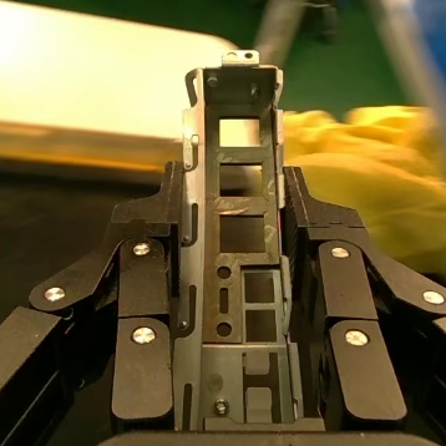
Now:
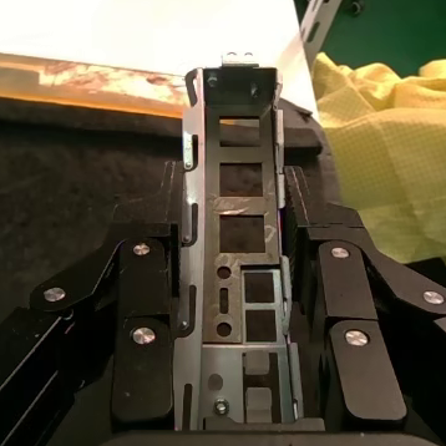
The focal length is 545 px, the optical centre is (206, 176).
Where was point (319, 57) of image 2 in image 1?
hidden
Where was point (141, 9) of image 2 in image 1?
[114, 76]
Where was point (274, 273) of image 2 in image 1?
moved
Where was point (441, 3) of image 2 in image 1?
hidden
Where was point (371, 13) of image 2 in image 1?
[345, 40]
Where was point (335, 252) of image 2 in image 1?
on the gripper
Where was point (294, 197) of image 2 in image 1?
on the gripper
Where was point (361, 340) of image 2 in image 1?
on the gripper
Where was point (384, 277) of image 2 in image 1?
on the gripper
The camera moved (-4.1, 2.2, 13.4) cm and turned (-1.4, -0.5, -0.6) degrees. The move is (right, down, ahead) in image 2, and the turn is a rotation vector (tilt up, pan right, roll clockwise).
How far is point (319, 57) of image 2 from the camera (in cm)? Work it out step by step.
Match in image 1: hidden, so can't triangulate
Depth by eye ≈ 60.5 cm
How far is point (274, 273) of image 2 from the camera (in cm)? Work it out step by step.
Match in image 1: it moved, so can't triangulate
Depth by eye ≈ 12.8 cm
